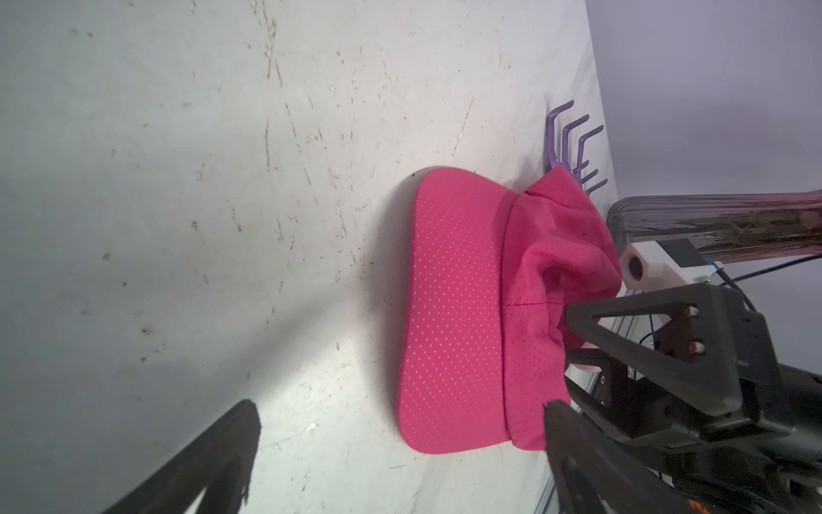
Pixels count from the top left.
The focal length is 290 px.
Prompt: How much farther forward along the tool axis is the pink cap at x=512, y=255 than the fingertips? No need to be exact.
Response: The pink cap at x=512, y=255 is 10cm ahead.

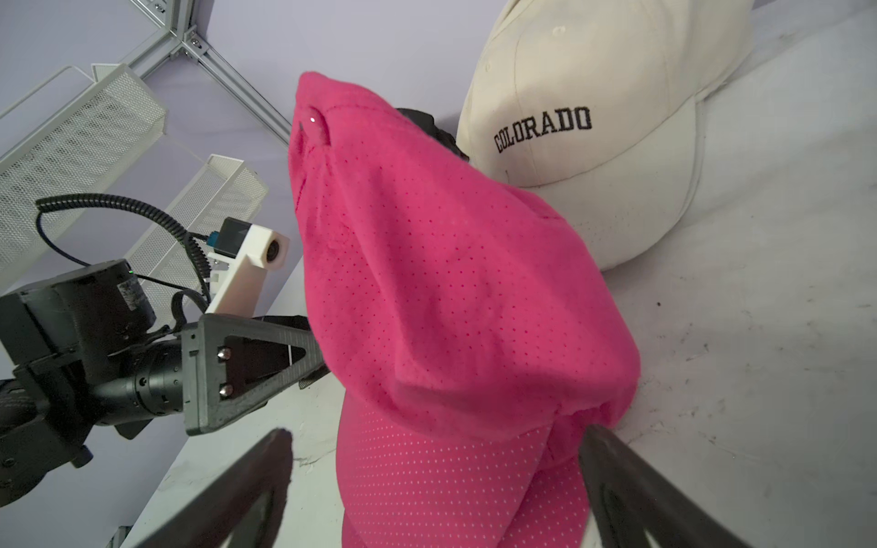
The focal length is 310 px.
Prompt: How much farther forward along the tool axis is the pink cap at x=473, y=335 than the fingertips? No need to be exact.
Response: The pink cap at x=473, y=335 is 3cm ahead.

